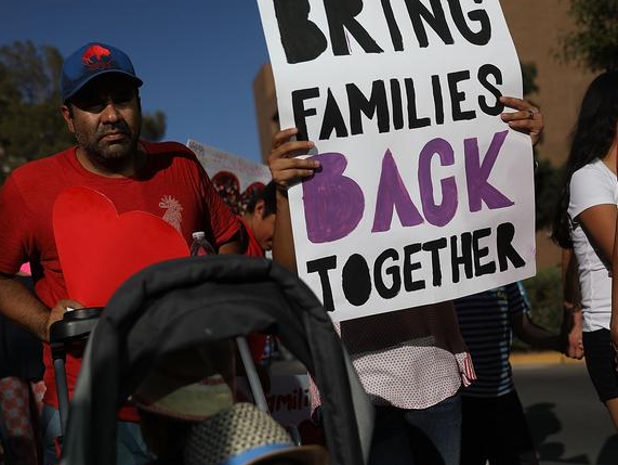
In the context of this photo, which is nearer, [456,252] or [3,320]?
[456,252]

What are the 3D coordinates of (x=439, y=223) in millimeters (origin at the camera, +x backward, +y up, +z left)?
(-2851, 29, -439)

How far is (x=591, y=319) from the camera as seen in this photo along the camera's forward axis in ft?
11.4

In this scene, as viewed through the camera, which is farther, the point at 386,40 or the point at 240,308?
the point at 386,40

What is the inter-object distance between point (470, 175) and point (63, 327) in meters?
1.43

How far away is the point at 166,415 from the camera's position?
6.65 ft

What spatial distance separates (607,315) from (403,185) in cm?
118

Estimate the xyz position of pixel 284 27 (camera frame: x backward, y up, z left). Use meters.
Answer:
(-2.65, 0.64, 0.08)

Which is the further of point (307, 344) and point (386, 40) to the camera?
point (386, 40)

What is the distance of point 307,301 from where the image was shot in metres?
2.07

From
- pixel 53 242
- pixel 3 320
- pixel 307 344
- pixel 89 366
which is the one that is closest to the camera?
pixel 89 366

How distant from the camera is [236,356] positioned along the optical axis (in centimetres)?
249

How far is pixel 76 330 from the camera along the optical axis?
7.39 feet

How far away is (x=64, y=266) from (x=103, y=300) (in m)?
0.16

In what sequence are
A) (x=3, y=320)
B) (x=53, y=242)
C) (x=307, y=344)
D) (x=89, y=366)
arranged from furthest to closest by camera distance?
(x=3, y=320)
(x=53, y=242)
(x=307, y=344)
(x=89, y=366)

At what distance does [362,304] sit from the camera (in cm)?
269

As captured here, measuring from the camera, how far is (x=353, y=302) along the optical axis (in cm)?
268

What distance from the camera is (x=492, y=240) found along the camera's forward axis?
296 centimetres

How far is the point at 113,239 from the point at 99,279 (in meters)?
0.12

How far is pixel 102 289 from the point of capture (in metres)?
2.51

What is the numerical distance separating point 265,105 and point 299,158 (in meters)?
43.6

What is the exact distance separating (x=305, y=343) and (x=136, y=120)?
114 centimetres

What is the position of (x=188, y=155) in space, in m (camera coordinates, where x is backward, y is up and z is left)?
(-3.13, 0.28, 0.44)
